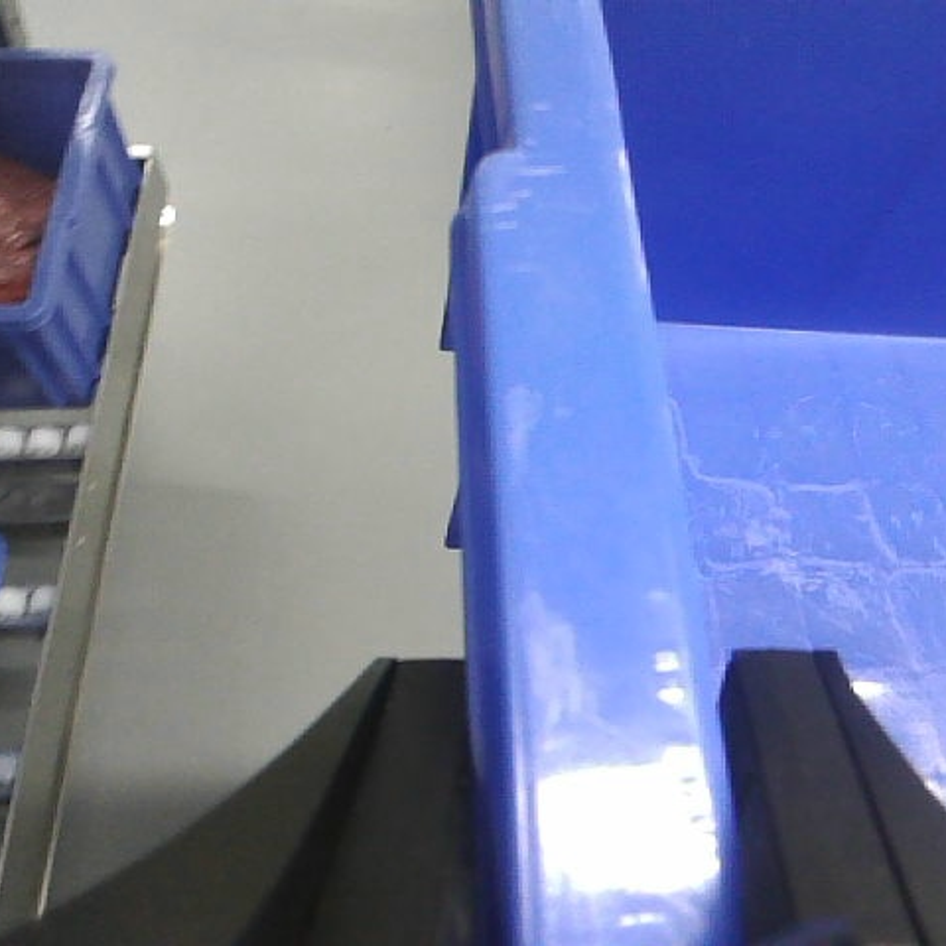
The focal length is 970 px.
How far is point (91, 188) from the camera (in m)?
0.981
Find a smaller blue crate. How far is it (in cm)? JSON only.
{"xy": [77, 257], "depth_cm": 96.0}
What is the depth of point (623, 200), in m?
0.112
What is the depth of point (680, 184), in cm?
28.4
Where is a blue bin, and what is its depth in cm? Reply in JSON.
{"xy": [570, 592], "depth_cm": 9.5}
